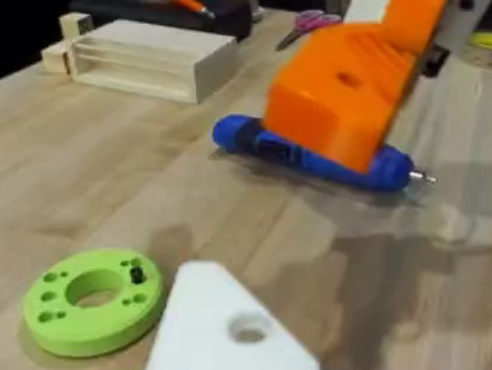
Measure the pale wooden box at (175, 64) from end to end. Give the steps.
True size: about 21.0 cm
Endpoints: (69, 48), (234, 73)
Size in pixels = sqrt((234 - 69)^2 + (73 - 48)^2) = 167 px
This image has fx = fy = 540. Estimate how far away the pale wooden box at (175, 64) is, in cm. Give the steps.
Distance = focal length * true size / size in pixels = 540 * 21.0 / 167 = 67.9 cm
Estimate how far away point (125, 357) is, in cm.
34.1
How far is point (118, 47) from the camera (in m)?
0.68
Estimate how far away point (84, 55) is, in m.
0.69
